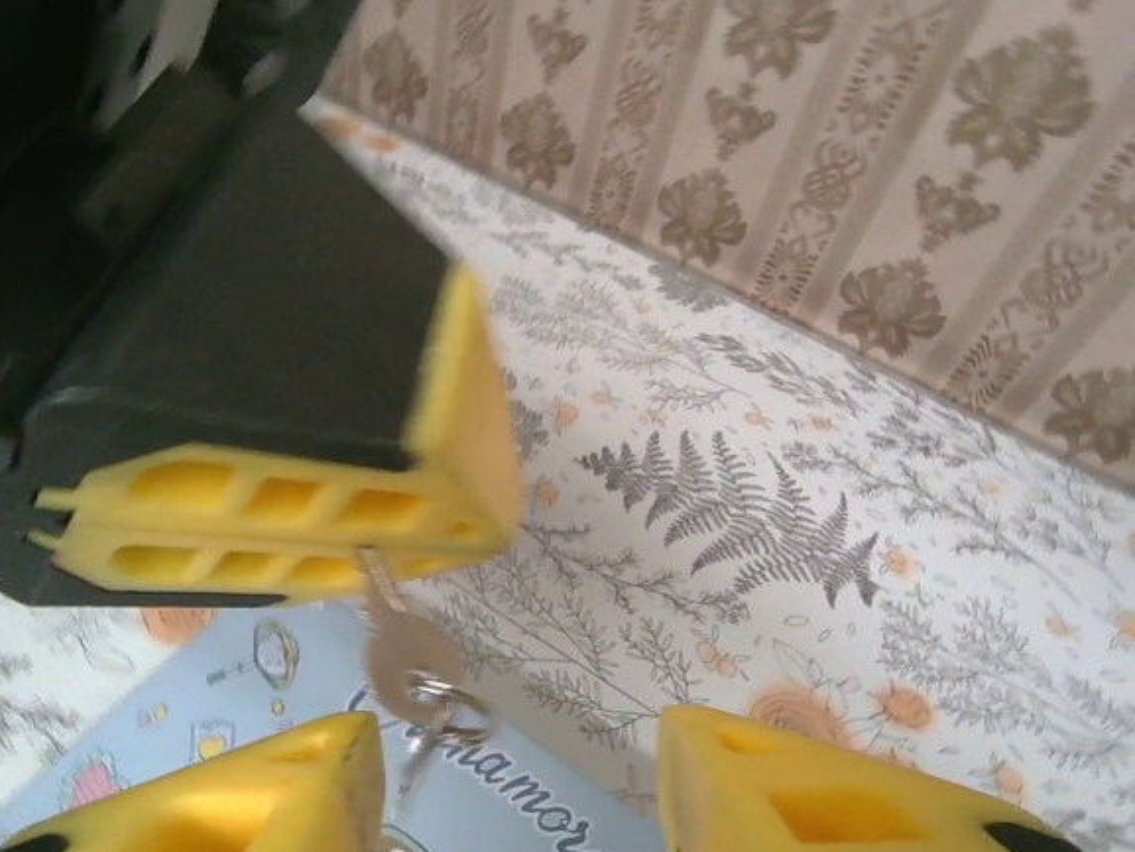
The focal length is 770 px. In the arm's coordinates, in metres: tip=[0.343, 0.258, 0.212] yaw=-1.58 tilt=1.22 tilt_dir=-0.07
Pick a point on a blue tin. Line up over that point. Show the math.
Blue tin: pixel (516, 847)
Spot straight below the gripper: below the picture
Offset right in the picture ≈ 0.017 m
Offset up in the picture ≈ 0.026 m
Picture right, in the arm's axes = (cos(yaw), sin(yaw)) = (cos(-1.58), sin(-1.58)) = (-0.009, -1.000)
Picture up, in the arm's axes = (-sin(yaw), cos(yaw)) = (1.000, -0.009)
Move = offset right × picture right + offset up × picture up = 0.017 × (-0.009, -1.000) + 0.026 × (1.000, -0.009) = (0.026, -0.017) m
New position = tip + move = (0.343, 0.258) + (0.026, -0.017) = (0.369, 0.241) m
Distance to move = √(0.026² + (-0.017)²) = 0.031 m
Lined up before the move (within 0.02 m)? 0.031 ≥ 0.02, so no
